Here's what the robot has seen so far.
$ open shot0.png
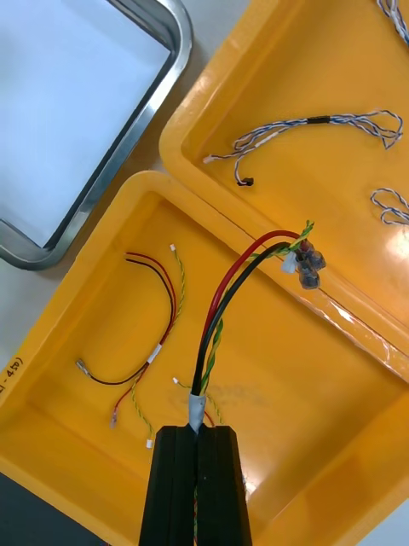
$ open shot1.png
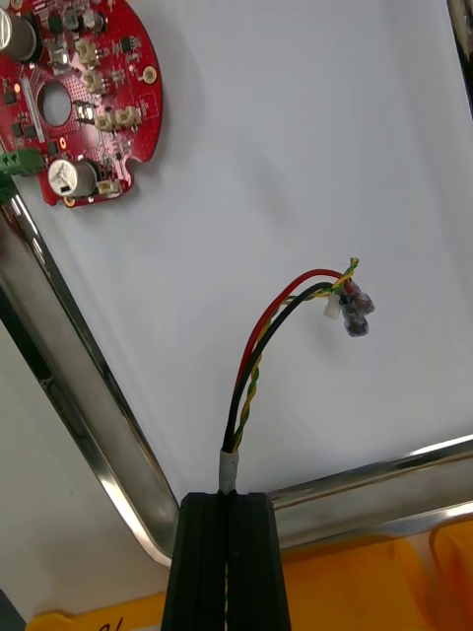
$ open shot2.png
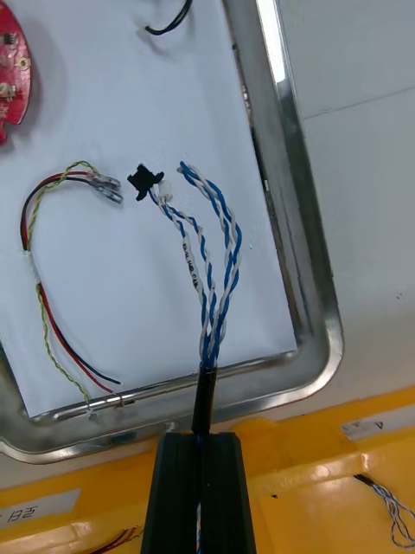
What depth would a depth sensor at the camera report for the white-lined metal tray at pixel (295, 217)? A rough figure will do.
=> 221 millimeters.
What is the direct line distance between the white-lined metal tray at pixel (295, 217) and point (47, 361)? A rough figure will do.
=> 205 millimeters.
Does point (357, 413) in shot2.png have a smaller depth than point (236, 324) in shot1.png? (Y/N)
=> N.
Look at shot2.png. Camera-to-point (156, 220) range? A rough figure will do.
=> 233 millimeters.
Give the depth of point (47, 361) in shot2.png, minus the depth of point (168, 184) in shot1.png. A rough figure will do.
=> 66 millimeters.
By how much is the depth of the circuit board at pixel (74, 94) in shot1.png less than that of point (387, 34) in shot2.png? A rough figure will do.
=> 41 millimeters.
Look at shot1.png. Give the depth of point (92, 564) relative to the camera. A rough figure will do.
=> 274 millimeters.
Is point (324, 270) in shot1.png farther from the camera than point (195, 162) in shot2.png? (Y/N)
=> N.
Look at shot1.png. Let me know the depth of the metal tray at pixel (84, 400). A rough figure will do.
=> 203 millimeters.
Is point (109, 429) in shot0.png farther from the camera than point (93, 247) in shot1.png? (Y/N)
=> Y.
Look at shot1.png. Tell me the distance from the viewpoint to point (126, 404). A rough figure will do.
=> 226 millimeters.
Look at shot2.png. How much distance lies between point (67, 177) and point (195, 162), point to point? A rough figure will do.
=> 84 millimeters.
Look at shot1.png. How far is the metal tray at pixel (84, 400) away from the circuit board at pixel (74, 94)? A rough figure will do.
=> 147 millimeters.
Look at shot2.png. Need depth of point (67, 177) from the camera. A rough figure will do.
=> 222 millimeters.
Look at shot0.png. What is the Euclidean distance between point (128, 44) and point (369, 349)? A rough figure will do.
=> 318 millimeters.
